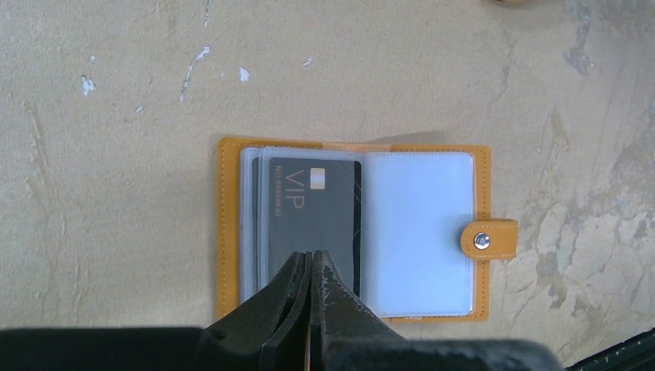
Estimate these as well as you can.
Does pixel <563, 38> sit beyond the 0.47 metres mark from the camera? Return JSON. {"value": false}
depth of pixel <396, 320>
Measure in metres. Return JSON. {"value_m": 0.24}
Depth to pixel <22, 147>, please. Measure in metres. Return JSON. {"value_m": 0.17}
